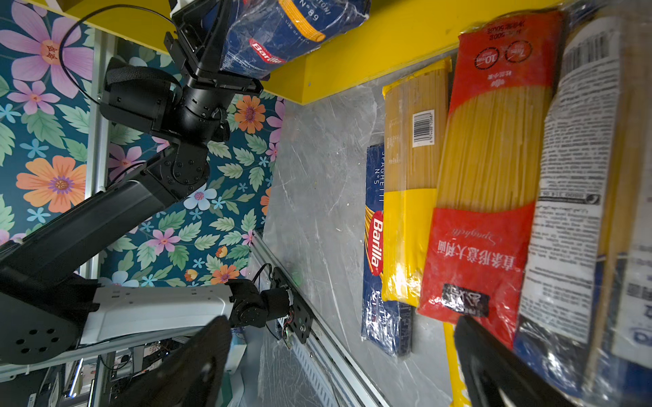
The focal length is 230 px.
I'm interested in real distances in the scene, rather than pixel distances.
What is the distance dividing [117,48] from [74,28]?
0.211ft

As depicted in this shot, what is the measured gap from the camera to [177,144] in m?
0.317

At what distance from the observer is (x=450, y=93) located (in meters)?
0.263

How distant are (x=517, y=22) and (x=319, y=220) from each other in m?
0.408

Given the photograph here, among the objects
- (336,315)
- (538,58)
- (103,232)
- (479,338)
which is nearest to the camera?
(479,338)

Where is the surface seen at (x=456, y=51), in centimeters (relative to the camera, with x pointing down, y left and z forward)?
(-17.4, -14.7, 29.2)

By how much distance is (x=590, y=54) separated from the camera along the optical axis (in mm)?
162

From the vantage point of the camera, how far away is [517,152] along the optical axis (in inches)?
7.84

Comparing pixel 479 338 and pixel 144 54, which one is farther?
pixel 144 54

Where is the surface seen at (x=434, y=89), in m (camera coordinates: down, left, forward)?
(-0.115, -0.106, 0.262)

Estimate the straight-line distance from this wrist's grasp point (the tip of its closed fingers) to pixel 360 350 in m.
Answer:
0.344

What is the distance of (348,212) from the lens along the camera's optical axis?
1.400 ft

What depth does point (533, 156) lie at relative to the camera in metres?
0.192

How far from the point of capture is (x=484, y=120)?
21.9 cm

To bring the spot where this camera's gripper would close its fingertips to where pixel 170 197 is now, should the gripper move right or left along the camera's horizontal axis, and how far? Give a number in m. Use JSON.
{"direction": "left", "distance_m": 0.239}

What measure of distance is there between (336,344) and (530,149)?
407 millimetres

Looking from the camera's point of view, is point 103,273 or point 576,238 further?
point 103,273

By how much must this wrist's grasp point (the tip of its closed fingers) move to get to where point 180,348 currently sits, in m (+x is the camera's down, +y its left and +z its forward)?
(-0.005, 0.051, -0.021)

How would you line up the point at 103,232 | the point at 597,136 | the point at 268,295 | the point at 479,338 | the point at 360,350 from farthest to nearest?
1. the point at 268,295
2. the point at 360,350
3. the point at 103,232
4. the point at 597,136
5. the point at 479,338

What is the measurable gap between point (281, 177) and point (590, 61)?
612mm

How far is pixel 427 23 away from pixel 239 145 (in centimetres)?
59.3

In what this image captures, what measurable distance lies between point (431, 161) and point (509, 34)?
12.8 cm

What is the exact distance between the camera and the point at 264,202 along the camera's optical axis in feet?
2.621

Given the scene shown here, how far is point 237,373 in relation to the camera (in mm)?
799

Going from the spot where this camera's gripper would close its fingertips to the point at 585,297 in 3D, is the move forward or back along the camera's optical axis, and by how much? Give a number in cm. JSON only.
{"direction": "forward", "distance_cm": 5.2}

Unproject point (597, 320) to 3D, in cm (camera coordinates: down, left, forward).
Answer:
(7.3, -15.9, 14.2)

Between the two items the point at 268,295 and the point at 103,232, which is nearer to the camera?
the point at 103,232
